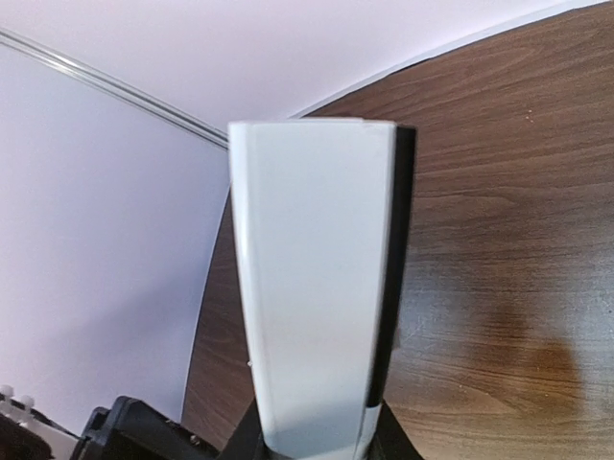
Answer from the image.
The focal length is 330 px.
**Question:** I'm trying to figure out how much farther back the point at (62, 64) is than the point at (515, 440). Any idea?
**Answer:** about 32.9 centimetres

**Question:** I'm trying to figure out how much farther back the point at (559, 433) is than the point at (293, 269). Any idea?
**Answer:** about 11.5 centimetres

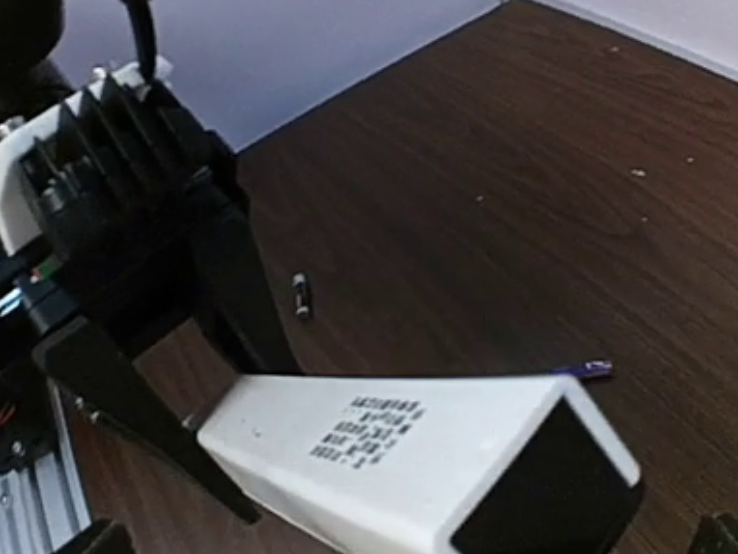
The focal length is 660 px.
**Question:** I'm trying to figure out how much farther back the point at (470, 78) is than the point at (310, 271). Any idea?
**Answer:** about 13.6 centimetres

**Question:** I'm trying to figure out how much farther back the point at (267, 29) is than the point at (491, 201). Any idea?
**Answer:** about 16.7 centimetres

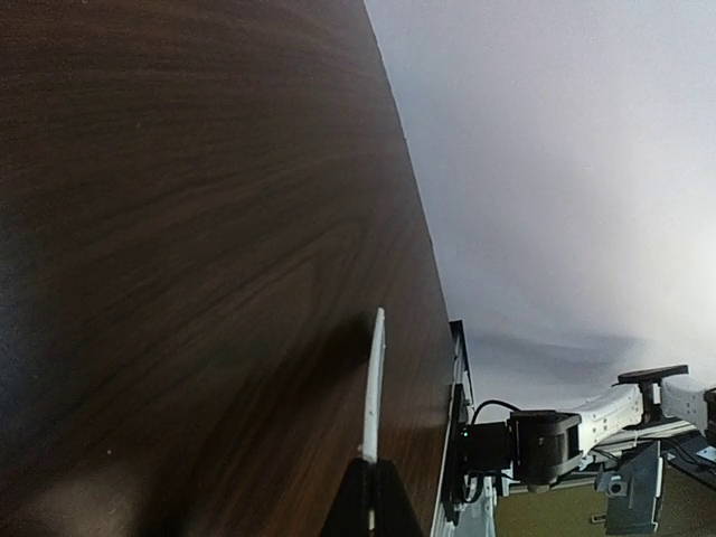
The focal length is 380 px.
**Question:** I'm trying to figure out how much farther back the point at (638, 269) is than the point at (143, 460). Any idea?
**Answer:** about 41.8 centimetres

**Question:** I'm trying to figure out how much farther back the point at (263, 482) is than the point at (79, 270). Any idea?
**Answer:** about 4.5 centimetres

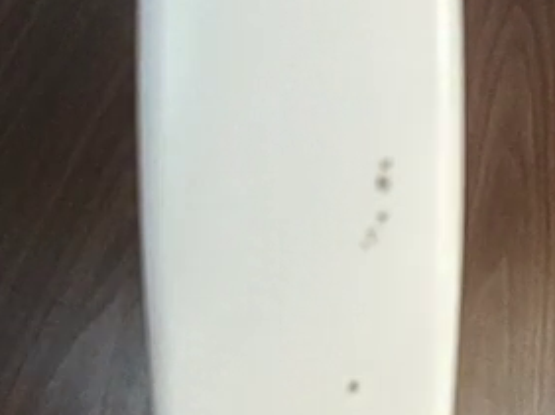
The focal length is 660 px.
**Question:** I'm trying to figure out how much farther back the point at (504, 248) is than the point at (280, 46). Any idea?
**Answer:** about 29.7 centimetres

